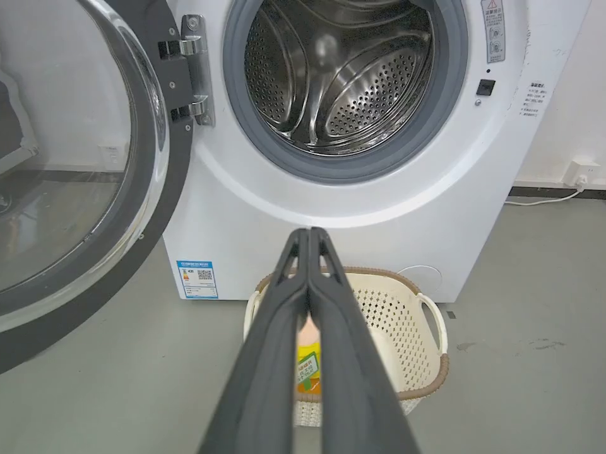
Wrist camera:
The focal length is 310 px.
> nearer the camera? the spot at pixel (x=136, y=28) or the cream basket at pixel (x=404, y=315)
It's the spot at pixel (x=136, y=28).
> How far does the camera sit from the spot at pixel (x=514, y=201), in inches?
It's about 43.7 in away.
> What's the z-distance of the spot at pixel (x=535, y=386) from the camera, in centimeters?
Approximately 56.3 cm.
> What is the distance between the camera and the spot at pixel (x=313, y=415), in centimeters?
Close to 43.5 cm.
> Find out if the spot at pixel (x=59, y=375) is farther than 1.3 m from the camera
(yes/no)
No
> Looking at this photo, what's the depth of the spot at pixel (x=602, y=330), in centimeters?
66.3 cm, roughly.
